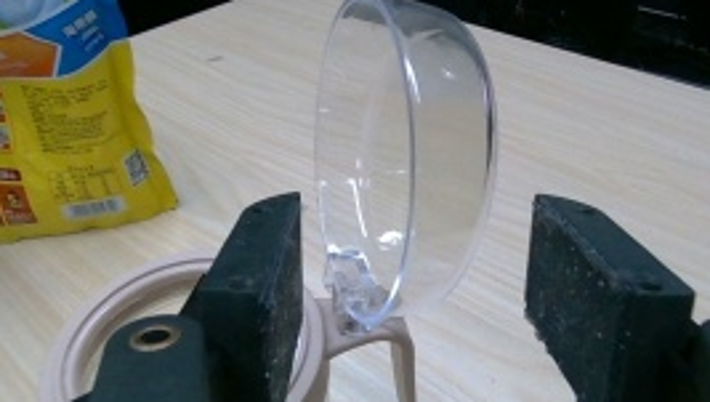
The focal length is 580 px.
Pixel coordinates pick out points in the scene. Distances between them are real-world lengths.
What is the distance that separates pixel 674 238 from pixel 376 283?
25.5 centimetres

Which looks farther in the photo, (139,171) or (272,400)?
(139,171)

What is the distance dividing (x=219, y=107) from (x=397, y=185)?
0.327m

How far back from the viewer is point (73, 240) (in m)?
0.342

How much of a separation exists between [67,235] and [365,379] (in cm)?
20.4

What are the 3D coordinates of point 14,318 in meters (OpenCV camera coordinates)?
(-0.174, 0.060, 0.296)

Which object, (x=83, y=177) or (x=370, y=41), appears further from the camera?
(x=83, y=177)

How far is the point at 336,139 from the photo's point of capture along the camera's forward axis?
17.2 cm

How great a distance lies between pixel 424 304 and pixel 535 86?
0.396 metres

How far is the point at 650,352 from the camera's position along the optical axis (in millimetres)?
71

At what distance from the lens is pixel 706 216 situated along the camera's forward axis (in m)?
0.347

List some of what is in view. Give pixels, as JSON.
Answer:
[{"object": "lid", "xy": [408, 150]}]

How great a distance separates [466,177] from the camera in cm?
11.9

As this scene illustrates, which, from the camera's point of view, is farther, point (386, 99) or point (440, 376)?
point (440, 376)

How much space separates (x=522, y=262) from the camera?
319 millimetres

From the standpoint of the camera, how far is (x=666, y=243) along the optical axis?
329mm

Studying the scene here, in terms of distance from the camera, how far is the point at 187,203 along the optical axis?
368 mm

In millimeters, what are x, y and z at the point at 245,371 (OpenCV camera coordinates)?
(-14, 22, 73)
